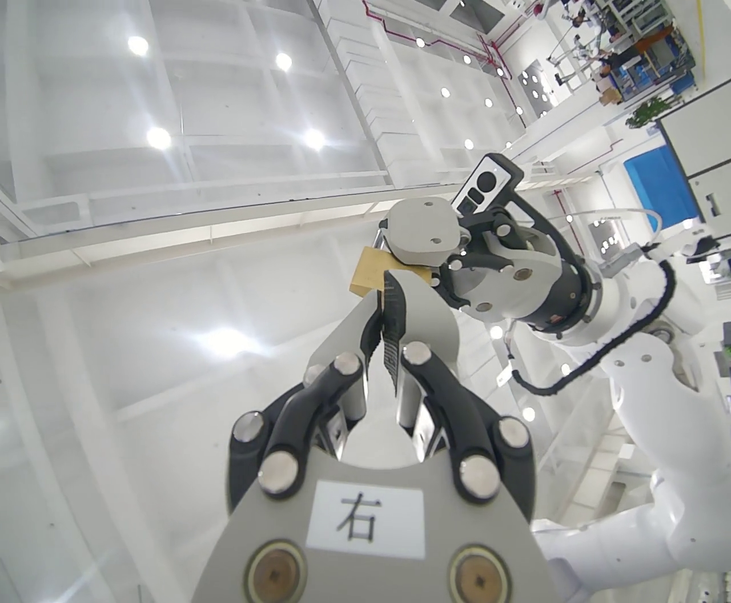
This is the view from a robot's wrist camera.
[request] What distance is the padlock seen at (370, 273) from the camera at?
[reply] about 17 centimeters
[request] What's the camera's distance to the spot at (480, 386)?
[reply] about 365 centimeters
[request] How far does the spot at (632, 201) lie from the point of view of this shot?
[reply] about 481 centimeters
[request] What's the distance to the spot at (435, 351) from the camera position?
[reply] about 10 centimeters
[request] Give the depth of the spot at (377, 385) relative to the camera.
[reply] about 305 centimeters
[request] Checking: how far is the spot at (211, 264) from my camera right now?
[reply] about 238 centimeters
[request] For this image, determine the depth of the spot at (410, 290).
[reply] about 12 centimeters
